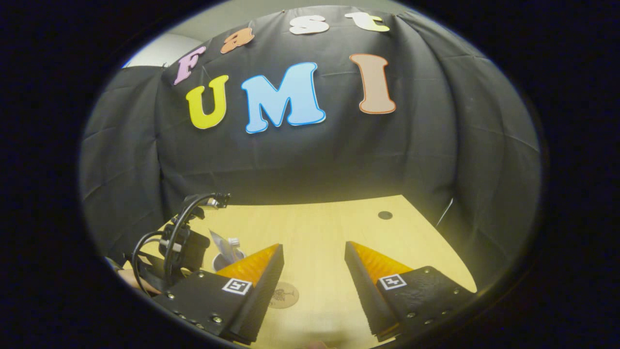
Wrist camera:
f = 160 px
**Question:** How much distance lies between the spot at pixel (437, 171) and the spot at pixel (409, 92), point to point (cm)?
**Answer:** It comes to 38.8 cm.

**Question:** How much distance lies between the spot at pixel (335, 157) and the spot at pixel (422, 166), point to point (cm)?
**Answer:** It comes to 37.0 cm.

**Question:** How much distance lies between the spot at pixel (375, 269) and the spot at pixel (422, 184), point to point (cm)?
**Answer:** It comes to 62.9 cm.

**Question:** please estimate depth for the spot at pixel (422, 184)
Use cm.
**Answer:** The depth is 54.2 cm.

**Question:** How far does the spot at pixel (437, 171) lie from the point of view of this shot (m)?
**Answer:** Approximately 0.502 m.

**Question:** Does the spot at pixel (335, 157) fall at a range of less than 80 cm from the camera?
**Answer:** yes

